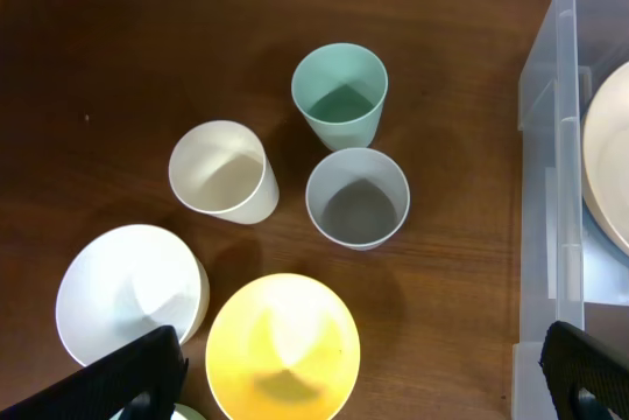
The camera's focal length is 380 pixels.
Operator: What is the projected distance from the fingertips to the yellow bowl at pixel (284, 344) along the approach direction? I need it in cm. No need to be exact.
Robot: 18 cm
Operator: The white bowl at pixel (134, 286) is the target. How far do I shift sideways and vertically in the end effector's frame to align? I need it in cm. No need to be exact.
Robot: 22 cm to the left; 15 cm down
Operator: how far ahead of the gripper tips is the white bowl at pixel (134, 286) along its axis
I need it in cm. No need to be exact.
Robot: 22 cm
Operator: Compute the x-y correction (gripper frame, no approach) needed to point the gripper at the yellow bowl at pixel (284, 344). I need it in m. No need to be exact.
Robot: 0.07 m to the left; 0.18 m down
